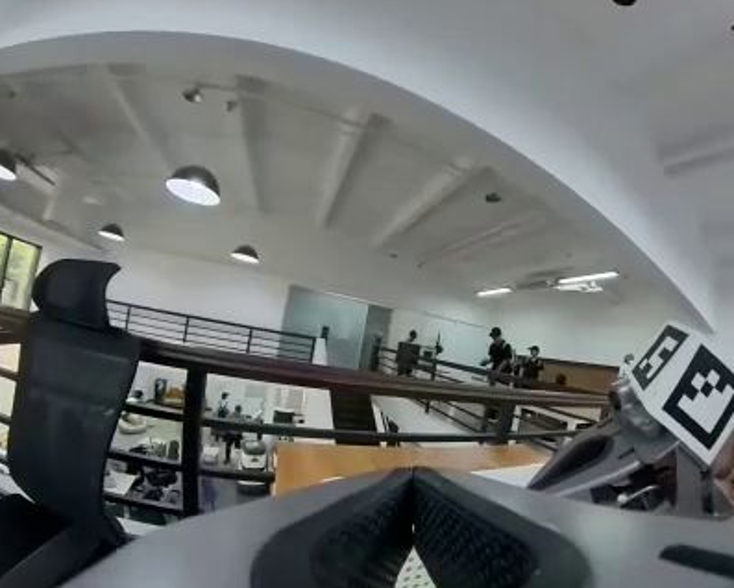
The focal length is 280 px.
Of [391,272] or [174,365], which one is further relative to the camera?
[391,272]

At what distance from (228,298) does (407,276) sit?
414.3 cm

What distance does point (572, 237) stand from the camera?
3.816m

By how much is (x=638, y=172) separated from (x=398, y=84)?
220.3cm

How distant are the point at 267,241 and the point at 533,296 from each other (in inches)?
241.43

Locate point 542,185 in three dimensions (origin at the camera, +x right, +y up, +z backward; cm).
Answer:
(93.7, 62.8, -132.9)

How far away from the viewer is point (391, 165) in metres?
3.953

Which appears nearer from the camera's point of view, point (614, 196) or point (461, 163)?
point (614, 196)

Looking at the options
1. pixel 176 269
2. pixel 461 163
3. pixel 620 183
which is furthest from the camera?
pixel 176 269

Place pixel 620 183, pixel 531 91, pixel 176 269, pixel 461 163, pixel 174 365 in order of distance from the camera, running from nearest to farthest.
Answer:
pixel 174 365, pixel 531 91, pixel 620 183, pixel 461 163, pixel 176 269

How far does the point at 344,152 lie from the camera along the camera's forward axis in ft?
12.461

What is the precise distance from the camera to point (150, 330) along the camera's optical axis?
5532 millimetres

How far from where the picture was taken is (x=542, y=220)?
3735 mm

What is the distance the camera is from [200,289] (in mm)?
6008

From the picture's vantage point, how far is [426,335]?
613.7cm

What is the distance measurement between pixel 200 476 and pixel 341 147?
13.186ft

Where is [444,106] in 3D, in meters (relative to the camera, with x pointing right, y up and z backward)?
(0.304, 0.814, -1.074)

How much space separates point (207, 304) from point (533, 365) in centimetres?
707.9

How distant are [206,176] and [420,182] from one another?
294.4 centimetres

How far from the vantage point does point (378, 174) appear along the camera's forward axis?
13.938 feet

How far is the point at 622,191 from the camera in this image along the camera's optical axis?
4.899 feet

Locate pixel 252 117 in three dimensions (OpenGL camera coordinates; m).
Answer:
(-1.532, 2.330, -3.382)

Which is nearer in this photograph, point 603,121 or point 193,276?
point 603,121
